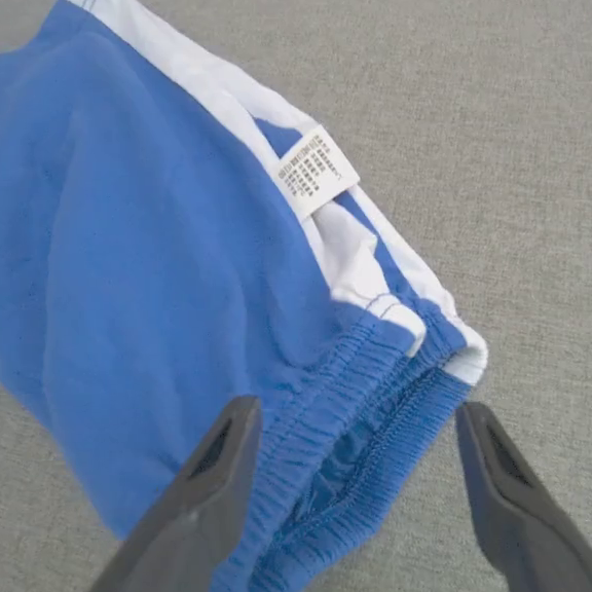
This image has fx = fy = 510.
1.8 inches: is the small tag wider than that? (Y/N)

N

